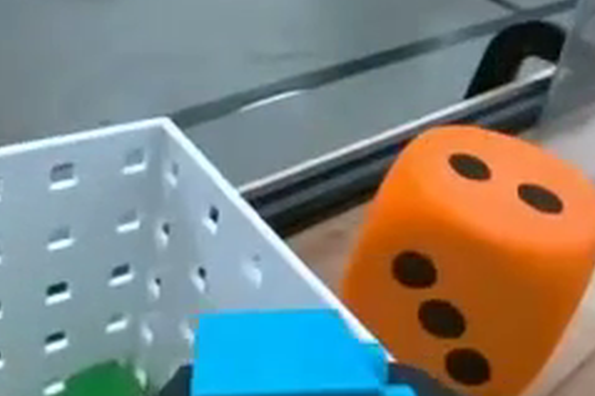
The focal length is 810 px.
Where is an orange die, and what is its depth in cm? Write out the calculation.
Pixel: (481, 237)
Opposite edges: (375, 201), (573, 312)
Apparent size = sqrt((573 - 375)**2 + (312 - 201)**2) = 227 px
Actual size ~ 7.8 cm
Distance = focal length * actual size / apparent size = 810 * 7.8 / 227 = 27.8 cm
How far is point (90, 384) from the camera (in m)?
0.25
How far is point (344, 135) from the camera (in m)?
2.06
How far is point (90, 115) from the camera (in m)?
1.96
